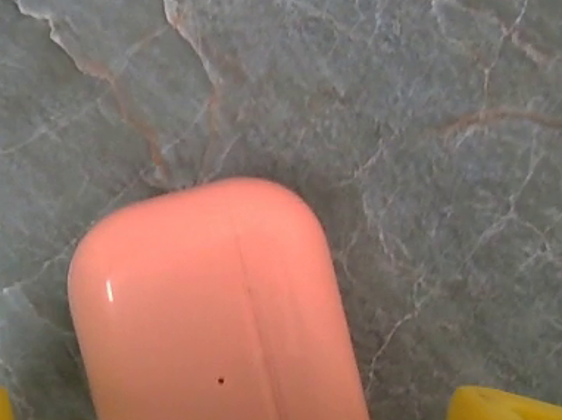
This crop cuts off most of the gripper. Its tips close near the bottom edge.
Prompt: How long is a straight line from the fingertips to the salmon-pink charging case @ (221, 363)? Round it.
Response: About 1 cm.

